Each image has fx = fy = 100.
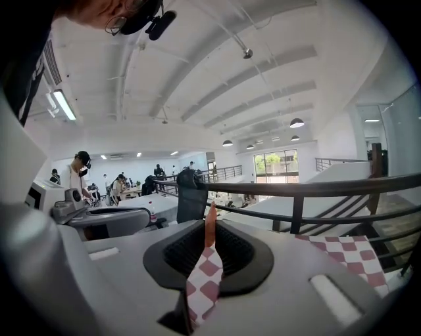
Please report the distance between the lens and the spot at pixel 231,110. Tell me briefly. Approximately 13 feet.
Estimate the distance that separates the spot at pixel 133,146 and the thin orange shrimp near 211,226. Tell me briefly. Just about 15 feet.
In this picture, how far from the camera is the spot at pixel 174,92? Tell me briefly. That's 8 feet.
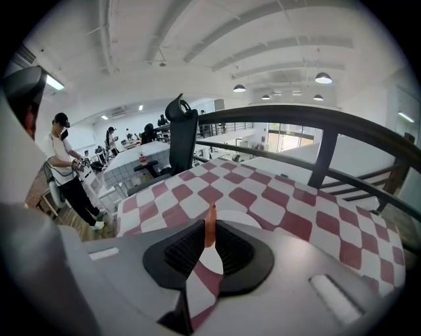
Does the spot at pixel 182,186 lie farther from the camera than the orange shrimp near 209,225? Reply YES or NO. YES
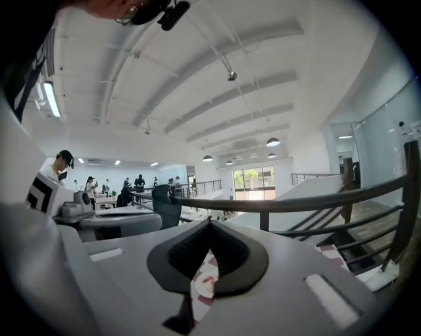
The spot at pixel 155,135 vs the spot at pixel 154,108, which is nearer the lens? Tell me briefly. Going with the spot at pixel 154,108.
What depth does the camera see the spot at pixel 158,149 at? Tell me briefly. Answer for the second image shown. I'd estimate 3 feet.
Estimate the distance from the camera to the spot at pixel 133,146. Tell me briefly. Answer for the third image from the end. Looks like 11 feet.
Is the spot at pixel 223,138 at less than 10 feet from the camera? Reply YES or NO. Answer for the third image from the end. NO
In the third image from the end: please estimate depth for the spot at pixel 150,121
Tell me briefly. About 12 feet.
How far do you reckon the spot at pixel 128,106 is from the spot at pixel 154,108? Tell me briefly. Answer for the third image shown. It's about 3 feet.
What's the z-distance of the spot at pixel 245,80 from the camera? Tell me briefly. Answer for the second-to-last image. Close to 14 feet.
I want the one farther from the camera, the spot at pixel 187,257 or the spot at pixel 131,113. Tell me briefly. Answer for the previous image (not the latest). I think the spot at pixel 131,113.
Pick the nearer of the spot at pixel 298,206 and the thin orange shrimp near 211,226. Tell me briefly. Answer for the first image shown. The nearer one is the thin orange shrimp near 211,226.
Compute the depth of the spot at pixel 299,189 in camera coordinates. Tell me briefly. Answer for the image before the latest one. Depth: 1 foot.
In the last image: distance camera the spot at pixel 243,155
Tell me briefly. Approximately 18 feet.
